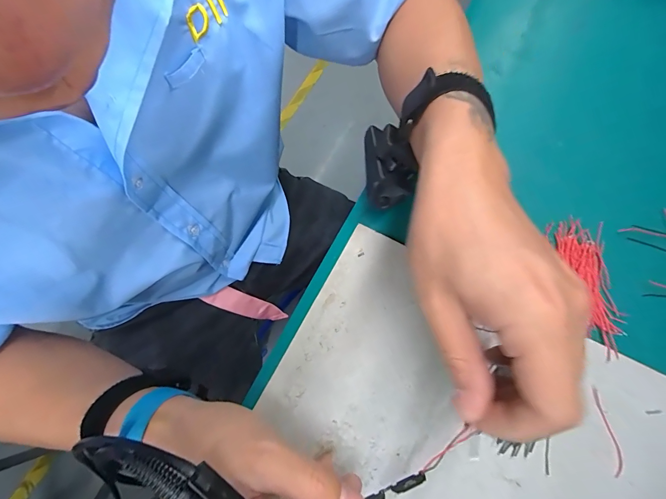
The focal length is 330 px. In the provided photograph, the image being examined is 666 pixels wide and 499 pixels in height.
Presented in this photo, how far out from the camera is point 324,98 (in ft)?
3.803

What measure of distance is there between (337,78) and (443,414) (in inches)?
44.12

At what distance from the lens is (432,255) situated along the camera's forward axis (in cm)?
16.2

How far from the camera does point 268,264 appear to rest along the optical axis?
47.8cm

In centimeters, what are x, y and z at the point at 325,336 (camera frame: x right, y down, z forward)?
(-0.6, 6.8, 25.9)

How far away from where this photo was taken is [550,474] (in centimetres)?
23.0

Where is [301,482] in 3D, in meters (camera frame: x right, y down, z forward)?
(-0.017, 0.124, 0.175)

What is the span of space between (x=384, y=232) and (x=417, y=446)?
16.2 centimetres

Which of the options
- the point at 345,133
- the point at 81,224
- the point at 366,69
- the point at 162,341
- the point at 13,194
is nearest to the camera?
the point at 13,194

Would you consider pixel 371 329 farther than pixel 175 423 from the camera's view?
Yes

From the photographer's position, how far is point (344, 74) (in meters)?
1.093

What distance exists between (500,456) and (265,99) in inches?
13.48

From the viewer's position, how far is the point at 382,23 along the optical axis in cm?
27.1

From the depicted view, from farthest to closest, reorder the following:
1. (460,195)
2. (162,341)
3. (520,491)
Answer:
(162,341)
(520,491)
(460,195)

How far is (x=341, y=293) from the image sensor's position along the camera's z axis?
0.877 feet

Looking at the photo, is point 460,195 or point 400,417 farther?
point 400,417

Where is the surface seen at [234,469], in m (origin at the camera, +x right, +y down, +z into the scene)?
(-0.052, 0.115, 0.173)

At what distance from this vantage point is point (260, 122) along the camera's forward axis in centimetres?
32.1

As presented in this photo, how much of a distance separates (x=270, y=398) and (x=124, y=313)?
28.6cm

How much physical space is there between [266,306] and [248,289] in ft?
0.165

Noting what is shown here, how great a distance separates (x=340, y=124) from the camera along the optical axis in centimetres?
116.2

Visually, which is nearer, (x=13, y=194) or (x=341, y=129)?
(x=13, y=194)

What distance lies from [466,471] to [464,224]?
0.610ft
